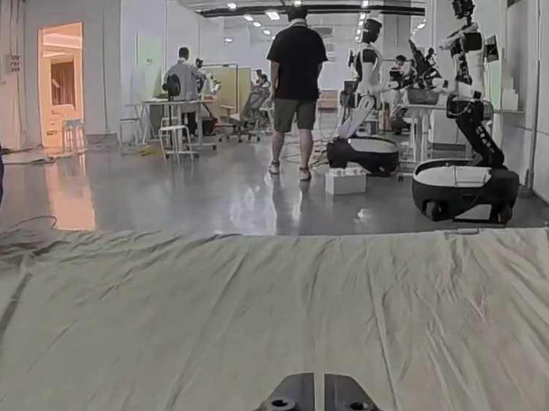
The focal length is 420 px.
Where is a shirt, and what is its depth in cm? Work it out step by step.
Pixel: (300, 53)
Opposite edges: (267, 55), (321, 66)
Size in the image = sqrt((321 - 267)^2 + (66 - 55)^2) = 55 px
True size: about 52.7 cm
Depth = focal length * true size / size in the image = 420 * 52.7 / 55 = 402.4 cm
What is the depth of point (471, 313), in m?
0.622
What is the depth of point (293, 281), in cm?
75.5
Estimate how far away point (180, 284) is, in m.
0.728
